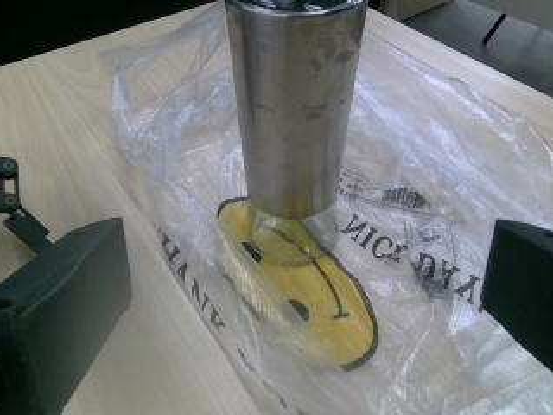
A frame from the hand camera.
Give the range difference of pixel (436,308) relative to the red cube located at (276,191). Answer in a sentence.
I can't answer that: there isn't a red cube in the photo.
what depth is pixel (336,33) at
Tell me briefly.
Approximately 135 millimeters.
How far off is pixel (546,197) from whoever took this picture? Tell me briefly.
About 224 millimeters.
How far off is the smiley from whoever took this picture? Tell me briefly.
Roughly 231 millimeters.
